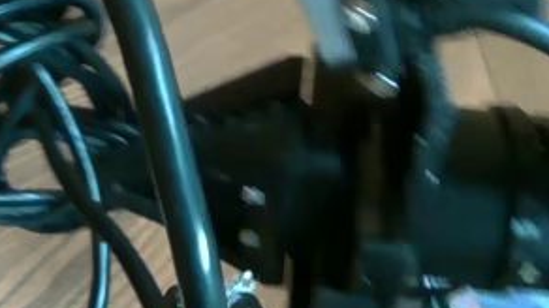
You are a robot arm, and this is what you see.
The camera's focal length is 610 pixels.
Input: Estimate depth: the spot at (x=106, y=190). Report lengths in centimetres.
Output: 20.0
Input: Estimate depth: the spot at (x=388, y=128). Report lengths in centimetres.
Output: 17.2
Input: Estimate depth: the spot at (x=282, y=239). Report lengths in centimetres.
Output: 18.8
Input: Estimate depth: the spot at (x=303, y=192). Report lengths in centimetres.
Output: 17.4
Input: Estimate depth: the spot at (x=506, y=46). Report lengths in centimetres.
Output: 88.3
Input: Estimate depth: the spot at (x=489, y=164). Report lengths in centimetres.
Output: 17.9
